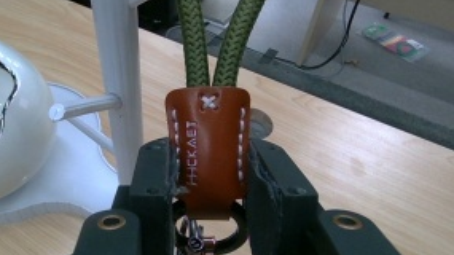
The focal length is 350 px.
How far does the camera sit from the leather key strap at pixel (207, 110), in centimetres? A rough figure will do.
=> 9 cm
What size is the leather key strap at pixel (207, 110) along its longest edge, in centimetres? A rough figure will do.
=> 4 cm
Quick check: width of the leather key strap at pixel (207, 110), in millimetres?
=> 20 mm
